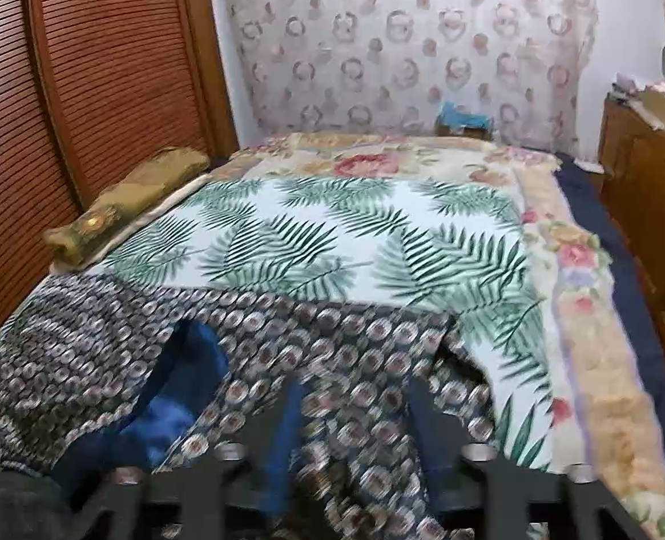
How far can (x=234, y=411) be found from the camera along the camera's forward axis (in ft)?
0.69

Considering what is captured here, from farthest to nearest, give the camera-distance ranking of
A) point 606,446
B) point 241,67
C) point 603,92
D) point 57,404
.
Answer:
point 241,67 → point 603,92 → point 606,446 → point 57,404

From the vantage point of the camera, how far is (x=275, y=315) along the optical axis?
0.28 m

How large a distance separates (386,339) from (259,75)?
2382 millimetres

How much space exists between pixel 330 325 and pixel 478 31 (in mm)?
2073

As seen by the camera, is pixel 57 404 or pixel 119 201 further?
pixel 119 201

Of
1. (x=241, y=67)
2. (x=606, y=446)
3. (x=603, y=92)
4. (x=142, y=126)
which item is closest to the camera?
(x=606, y=446)

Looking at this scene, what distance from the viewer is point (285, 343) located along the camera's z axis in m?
0.26

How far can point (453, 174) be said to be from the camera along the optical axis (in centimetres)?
115.2

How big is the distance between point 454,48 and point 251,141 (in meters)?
1.51

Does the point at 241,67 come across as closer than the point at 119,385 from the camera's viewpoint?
No

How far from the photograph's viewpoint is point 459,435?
0.267 feet

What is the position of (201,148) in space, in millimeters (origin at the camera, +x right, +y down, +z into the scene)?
(-569, -531, 1403)

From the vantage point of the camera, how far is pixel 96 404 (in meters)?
0.23

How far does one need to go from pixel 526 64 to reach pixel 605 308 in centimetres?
167.6

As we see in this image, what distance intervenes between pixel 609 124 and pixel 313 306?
2204mm

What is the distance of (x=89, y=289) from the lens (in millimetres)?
364

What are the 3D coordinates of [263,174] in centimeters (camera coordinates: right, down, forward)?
(-25.9, -35.9, 128.4)

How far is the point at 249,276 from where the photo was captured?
0.35 metres

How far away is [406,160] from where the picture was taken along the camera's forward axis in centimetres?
128.7

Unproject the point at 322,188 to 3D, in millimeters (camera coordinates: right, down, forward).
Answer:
(-14, -114, 490)

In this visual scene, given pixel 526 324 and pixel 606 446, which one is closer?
pixel 526 324

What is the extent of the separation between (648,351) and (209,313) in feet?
2.43
